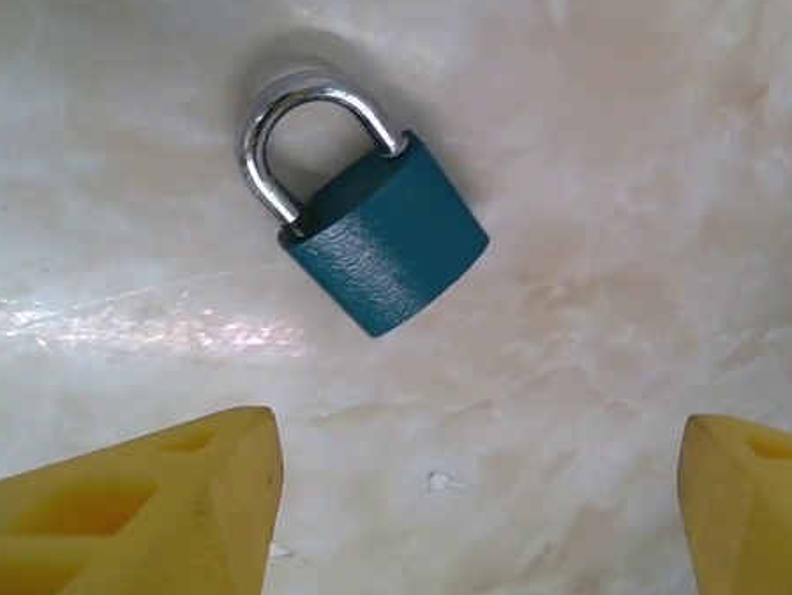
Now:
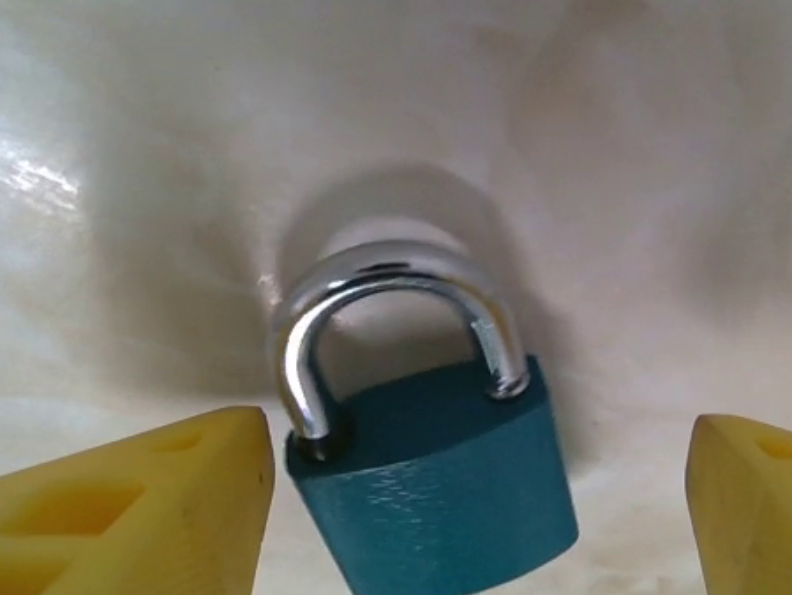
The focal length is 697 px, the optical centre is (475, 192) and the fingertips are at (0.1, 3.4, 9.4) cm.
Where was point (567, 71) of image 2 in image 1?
out of view
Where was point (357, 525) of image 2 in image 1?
[338, 273]
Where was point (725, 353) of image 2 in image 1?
[537, 96]
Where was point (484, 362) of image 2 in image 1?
[376, 140]
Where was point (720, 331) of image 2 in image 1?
[527, 80]
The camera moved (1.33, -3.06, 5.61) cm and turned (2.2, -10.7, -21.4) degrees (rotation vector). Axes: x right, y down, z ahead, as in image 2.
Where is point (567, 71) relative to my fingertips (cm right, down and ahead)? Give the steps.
Same point in image 1: out of view, so can't triangulate
Estimated depth ≈ 8.3 cm
Right of the camera = (x - centre x) * depth / focal length = (567 - 475) * 8.3 / 697 = 1.1 cm
Down from the camera = (y - centre y) * depth / focal length = (71 - 192) * 8.3 / 697 = -1.4 cm
From the fingertips = (right, down, depth) - fingertips = (1.1, -1.4, 8.3) - (0.1, 3.4, 9.4) = (1.0, -4.8, -1.1) cm
Between the fingers? no
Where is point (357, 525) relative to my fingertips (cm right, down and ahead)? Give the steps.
Same point in image 1: (338, 273)
Lens distortion: small
Without the rotation = (338, 273) rotated by (-2.2, 10.7, 21.4) degrees = (442, 267)
Disparity in y = 267 - 525 = -258 px
Pixels from centre = 267 - 192 = 75 px
Depth = (focal length * move down - pixels from centre * move ahead) / disparity = (697 * (-3.06) - 75 * 5.61) / (-258) = (-2132.82 - 420.75) / (-258) = -2553.57 / (-258) = 9.9 cm
Right of the camera = (x - centre x) * depth / focal length = (357 - 475) * 9.9 / 697 = -1.7 cm
Down from the camera = (y - centre y) * depth / focal length = (525 - 192) * 9.9 / 697 = 4.7 cm
From the fingertips = (right, down, depth) - fingertips = (-1.7, 4.7, 9.9) - (0.1, 3.4, 9.4) = (-1.8, 1.3, 0.5) cm
Between the fingers? maybe
